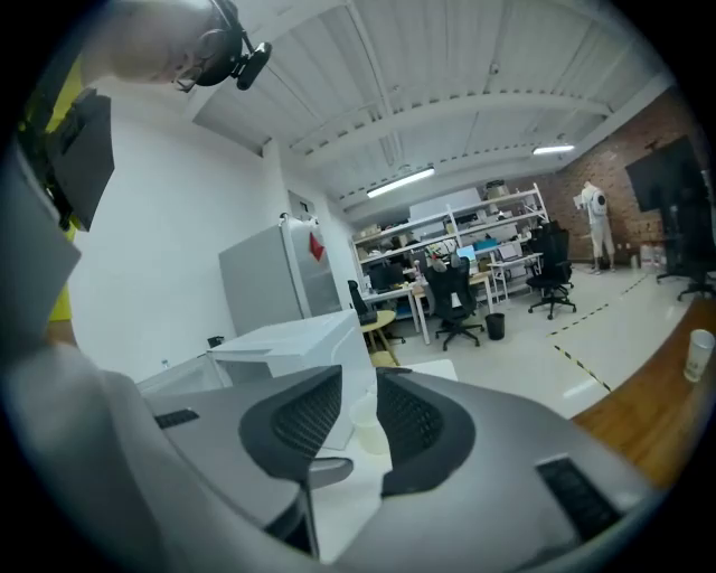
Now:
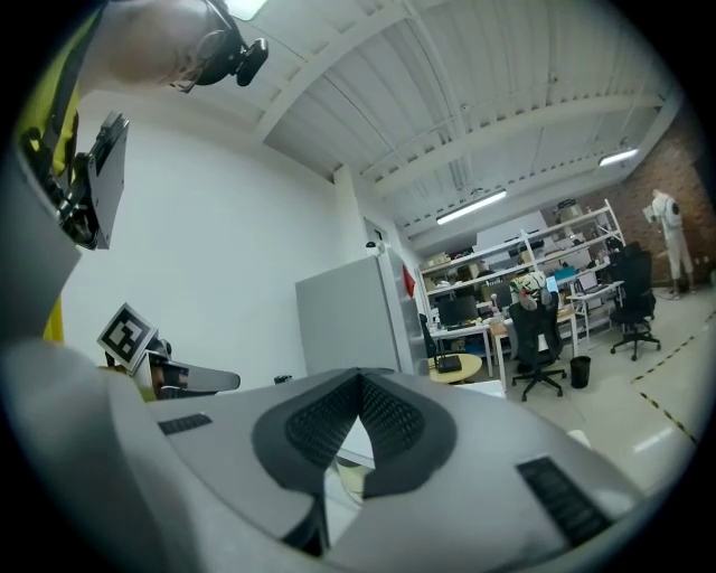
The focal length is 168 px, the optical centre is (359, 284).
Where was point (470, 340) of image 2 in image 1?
[400, 303]
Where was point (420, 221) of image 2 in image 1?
[354, 193]
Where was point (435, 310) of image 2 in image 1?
[367, 277]
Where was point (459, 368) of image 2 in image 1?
[375, 321]
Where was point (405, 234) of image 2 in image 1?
[339, 206]
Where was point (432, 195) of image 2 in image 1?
[364, 169]
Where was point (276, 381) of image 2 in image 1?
[210, 341]
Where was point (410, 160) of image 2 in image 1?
[339, 135]
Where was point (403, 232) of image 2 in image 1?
[337, 204]
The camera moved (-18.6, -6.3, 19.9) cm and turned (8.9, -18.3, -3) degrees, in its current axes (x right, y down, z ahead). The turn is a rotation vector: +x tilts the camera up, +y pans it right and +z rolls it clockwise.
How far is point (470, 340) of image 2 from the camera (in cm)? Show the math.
Same point in image 1: (400, 303)
Lens distortion: too large to triangulate
Estimated depth ~ 275.4 cm
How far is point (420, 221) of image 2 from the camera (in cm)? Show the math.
Same point in image 1: (354, 193)
Lens distortion: small
Corrected for the turn = (354, 193) rotated by (-8.9, 18.3, 3) degrees = (412, 223)
Disparity in x = 412 - 420 = -8 px, too small to triangulate
Estimated depth ~ 335.8 cm
